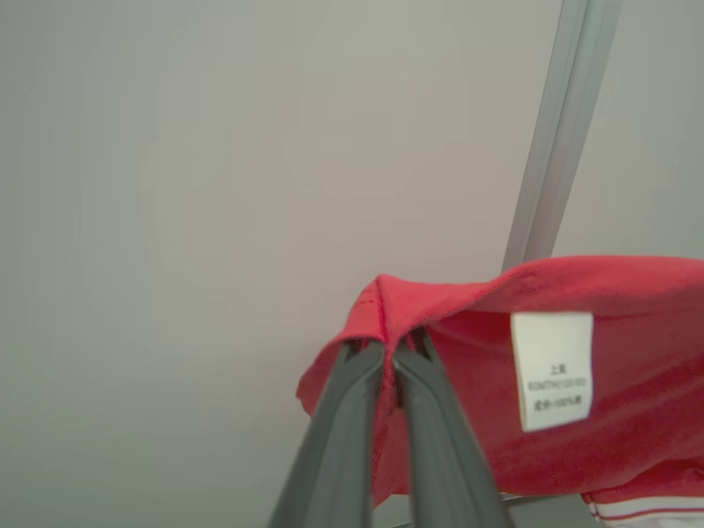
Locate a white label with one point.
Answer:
(551, 370)

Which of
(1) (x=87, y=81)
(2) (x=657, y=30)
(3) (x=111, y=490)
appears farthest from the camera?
(3) (x=111, y=490)

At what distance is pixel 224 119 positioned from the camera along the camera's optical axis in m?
0.28

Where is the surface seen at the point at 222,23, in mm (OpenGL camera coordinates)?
(-89, 167, -261)

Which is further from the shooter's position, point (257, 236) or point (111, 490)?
point (111, 490)

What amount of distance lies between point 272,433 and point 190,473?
0.321 feet

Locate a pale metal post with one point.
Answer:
(556, 132)

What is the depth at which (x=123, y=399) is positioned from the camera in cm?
35.2

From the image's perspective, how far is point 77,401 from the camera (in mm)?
343

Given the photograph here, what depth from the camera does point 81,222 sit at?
0.29 metres

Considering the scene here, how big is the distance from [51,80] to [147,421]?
301 millimetres

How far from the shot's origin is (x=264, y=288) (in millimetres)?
343

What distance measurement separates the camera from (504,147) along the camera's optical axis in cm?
35.1

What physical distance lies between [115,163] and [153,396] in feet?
0.71

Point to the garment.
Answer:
(658, 381)

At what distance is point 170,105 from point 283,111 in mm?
79

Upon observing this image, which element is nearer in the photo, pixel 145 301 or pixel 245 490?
pixel 145 301

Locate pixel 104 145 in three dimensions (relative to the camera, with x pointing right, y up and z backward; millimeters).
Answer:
(-177, 85, -275)

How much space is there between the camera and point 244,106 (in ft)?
0.93

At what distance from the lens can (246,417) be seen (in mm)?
392
